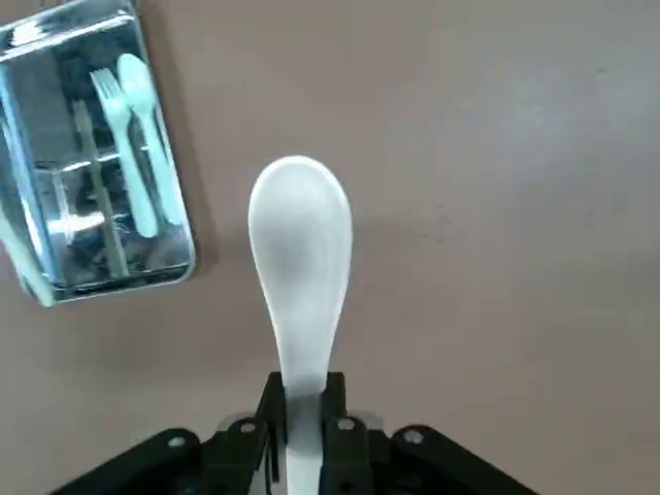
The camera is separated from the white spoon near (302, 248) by 14.6 cm.
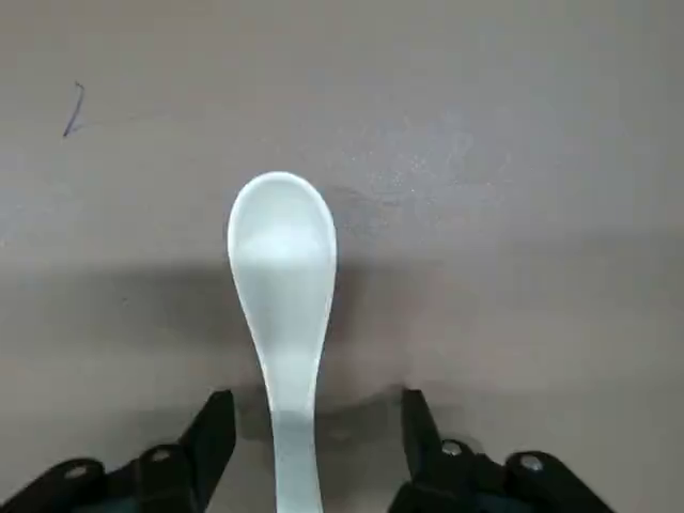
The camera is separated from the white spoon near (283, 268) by 14.3 cm.
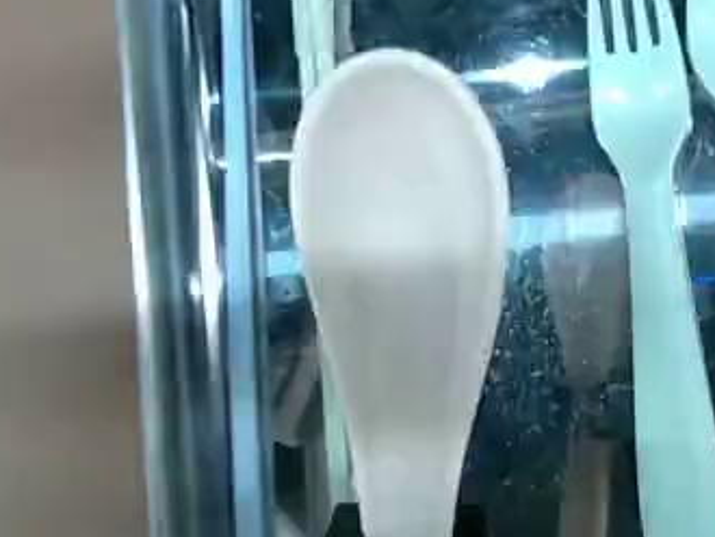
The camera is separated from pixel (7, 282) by 31.0 cm.
